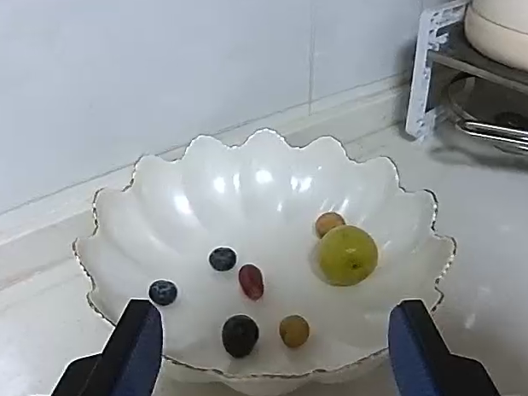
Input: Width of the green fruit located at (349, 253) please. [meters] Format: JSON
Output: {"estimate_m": 0.047}
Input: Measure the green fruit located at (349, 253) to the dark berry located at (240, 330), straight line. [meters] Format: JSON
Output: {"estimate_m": 0.106}
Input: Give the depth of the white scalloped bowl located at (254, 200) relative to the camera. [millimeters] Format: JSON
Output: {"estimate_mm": 497}
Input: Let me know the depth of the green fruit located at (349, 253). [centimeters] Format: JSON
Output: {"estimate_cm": 40.2}
